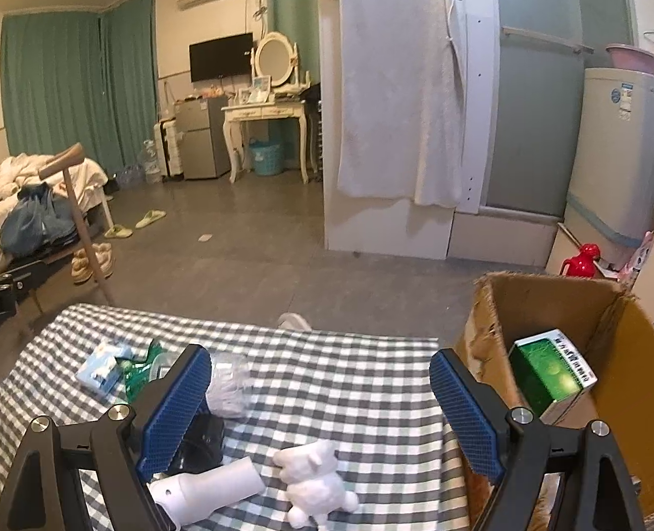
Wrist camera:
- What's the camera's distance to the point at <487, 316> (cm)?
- around 24.8 cm
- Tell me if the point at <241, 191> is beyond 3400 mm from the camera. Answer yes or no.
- no
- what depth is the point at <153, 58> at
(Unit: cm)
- around 258.6 cm
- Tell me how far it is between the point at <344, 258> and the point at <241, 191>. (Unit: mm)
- around 1385 mm
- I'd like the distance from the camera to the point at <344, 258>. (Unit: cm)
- around 151.5 cm
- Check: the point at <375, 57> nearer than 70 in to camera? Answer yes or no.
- yes
